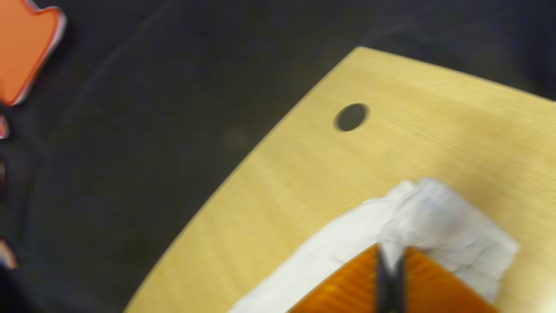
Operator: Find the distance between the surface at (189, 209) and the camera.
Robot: 21.8 in.
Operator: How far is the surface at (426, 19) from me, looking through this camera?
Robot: 19.6 in.
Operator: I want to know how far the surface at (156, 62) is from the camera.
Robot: 15.6 in.
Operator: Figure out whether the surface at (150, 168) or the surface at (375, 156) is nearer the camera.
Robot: The surface at (375, 156).
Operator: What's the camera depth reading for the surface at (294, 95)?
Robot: 21.2 in.
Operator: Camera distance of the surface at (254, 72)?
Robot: 18.6 in.
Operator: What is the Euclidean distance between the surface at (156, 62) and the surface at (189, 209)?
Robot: 12.2 in.
